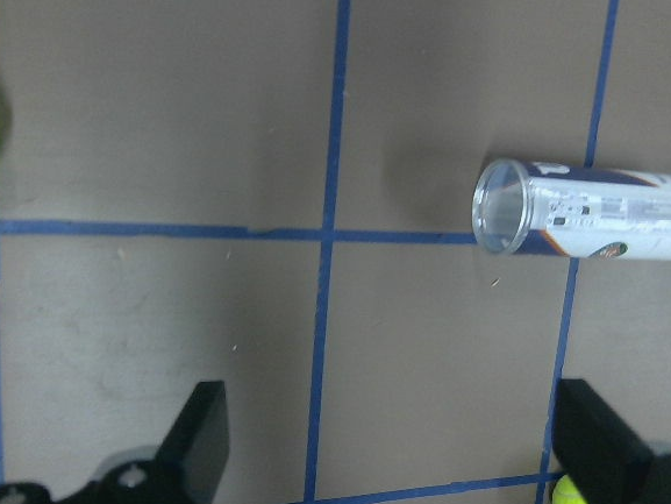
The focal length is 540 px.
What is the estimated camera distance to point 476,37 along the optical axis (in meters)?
0.444

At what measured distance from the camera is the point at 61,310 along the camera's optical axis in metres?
0.399

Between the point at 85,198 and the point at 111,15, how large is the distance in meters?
0.126

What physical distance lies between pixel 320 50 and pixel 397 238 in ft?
0.524

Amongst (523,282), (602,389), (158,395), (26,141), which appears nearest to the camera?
(26,141)

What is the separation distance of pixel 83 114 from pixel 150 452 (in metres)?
0.259

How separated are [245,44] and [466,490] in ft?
1.451

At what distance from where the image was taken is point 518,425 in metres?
0.520

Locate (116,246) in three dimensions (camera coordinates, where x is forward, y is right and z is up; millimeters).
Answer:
(401, -159, 4)

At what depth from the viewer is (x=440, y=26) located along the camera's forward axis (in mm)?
434

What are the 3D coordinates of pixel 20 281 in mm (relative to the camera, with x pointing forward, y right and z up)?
(389, -222, -21)

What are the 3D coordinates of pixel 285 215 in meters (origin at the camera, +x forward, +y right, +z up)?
(0.429, -0.039, 0.028)

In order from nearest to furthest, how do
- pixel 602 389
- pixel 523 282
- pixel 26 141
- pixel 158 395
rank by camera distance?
1. pixel 26 141
2. pixel 158 395
3. pixel 523 282
4. pixel 602 389

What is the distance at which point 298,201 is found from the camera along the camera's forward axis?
0.430 meters

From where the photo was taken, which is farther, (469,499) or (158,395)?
(469,499)

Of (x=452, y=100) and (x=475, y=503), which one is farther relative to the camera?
(x=475, y=503)

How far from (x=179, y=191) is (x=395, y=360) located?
0.752ft

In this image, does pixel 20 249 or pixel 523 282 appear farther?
pixel 523 282

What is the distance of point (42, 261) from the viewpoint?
39.1 cm

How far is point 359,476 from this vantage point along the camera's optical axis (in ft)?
1.592

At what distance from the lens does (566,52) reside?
0.467 meters

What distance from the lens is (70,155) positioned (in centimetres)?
38.4

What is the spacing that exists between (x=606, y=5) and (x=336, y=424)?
0.434 m
